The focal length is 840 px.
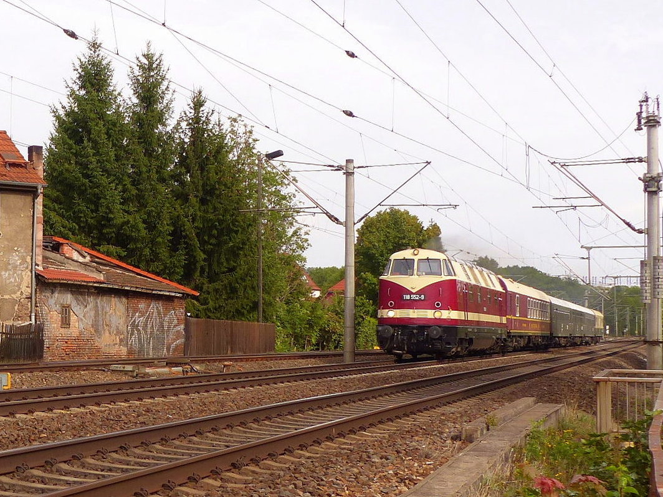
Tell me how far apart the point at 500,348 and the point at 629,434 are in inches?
1097

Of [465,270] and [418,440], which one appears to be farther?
[465,270]

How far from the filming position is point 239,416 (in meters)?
12.0

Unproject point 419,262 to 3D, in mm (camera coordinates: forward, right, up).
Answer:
(28944, 3021, -484)

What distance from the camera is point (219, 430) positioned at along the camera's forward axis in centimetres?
1129

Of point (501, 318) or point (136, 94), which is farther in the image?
point (136, 94)

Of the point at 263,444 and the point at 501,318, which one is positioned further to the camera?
the point at 501,318

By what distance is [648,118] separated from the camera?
70.8 feet

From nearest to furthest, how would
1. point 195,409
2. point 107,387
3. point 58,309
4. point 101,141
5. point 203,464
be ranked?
point 203,464 → point 195,409 → point 107,387 → point 58,309 → point 101,141

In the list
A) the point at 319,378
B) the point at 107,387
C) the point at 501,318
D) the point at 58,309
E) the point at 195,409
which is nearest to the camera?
the point at 195,409

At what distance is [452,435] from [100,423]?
498 cm

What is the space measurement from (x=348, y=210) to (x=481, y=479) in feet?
69.2

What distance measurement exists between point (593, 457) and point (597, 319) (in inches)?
2701

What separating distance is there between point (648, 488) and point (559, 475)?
7.11 feet

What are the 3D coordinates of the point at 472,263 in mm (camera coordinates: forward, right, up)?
(33140, 5551, -579)

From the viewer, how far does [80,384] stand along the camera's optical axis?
17.7 meters

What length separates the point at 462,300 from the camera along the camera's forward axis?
1150 inches

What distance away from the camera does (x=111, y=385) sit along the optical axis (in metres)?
16.8

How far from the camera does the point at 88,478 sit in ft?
26.4

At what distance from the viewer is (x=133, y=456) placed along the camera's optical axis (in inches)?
364

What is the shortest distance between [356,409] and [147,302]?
760 inches

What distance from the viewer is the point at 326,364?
92.5 ft

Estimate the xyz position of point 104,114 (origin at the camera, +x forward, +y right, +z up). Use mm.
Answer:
(44036, -11873, 7006)
